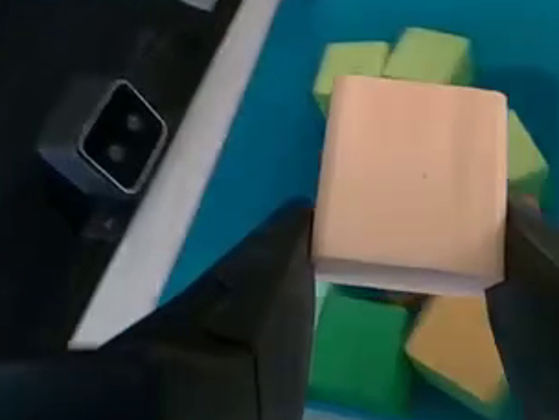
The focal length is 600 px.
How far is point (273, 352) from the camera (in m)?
0.07
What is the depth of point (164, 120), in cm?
31.5
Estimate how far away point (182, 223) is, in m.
0.29
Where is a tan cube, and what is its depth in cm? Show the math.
Position in the image: (412, 198)
Edges: (405, 289), (424, 83)
Size in the image = sqrt((424 - 405)^2 + (289 - 83)^2) = 207 px
Actual size ≈ 3.5 cm
Depth = focal length * actual size / size in the image = 600 * 3.5 / 207 = 10.1 cm
